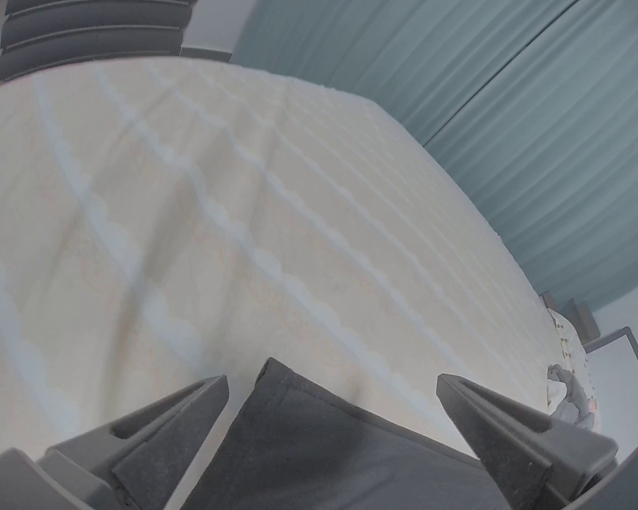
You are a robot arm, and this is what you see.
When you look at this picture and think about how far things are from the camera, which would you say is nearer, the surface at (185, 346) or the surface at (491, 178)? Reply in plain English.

The surface at (185, 346) is closest.

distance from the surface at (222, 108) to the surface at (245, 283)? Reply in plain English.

approx 0.245 meters

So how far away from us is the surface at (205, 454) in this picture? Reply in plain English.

About 0.080 meters from the camera.

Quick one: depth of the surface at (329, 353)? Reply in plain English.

The surface at (329, 353) sits about 0.149 meters away.

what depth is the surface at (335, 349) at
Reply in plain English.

It's 0.153 meters away.

